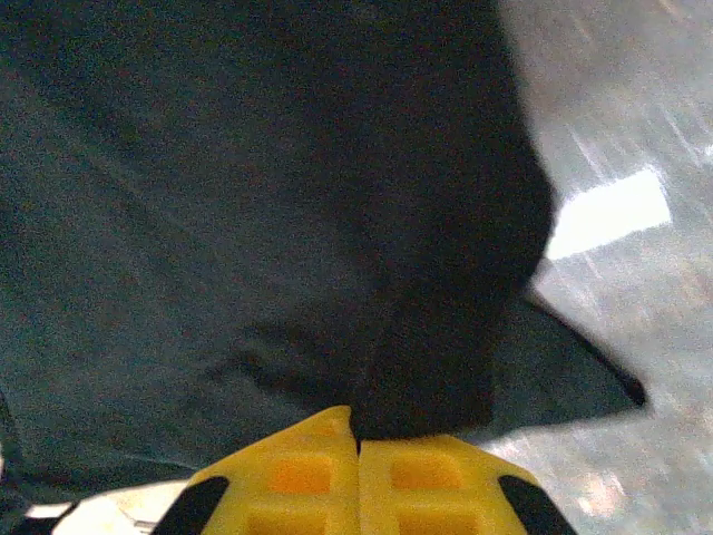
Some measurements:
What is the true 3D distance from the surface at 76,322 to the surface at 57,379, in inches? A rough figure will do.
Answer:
roughly 2 in
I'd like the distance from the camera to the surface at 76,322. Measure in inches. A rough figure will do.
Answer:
8 in, roughly.
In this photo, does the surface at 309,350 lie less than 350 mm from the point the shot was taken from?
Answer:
Yes
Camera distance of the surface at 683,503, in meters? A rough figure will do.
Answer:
Its depth is about 0.16 m.
